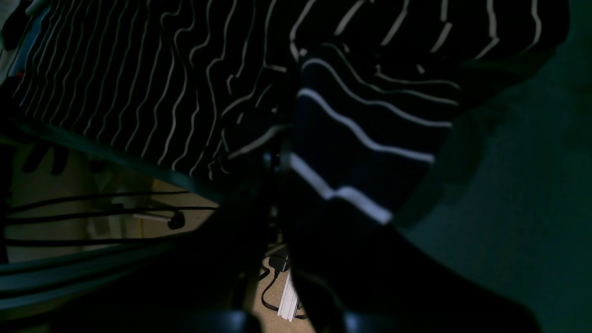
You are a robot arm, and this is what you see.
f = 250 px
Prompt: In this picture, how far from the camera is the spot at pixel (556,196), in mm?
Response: 158 mm

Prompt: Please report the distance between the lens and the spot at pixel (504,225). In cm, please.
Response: 16.4 cm

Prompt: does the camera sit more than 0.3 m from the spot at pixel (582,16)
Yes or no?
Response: no

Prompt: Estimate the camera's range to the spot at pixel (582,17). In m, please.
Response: 0.160 m

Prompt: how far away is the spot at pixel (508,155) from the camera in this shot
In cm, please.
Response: 16.8 cm

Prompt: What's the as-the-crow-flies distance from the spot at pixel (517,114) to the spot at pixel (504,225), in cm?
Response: 7.4 cm

